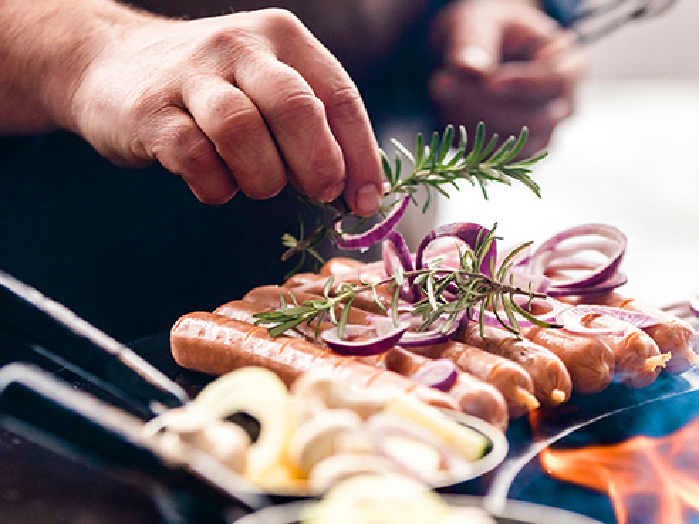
how long is the rosemary sprig at [434, 296] Answer: 13.2 cm
What's the z-distance of the metal pan at [517, 521] from the camera? Answer: 48.6 cm
What is the depth value of the sliced red onion at [577, 260]? Answer: 73.3 cm
What's the camera depth reading for the rosemary sprig at [434, 296]? Answer: 62.2 cm
How far from the camera would you say the grilled sausage at [391, 361] is? Answer: 61.0 cm
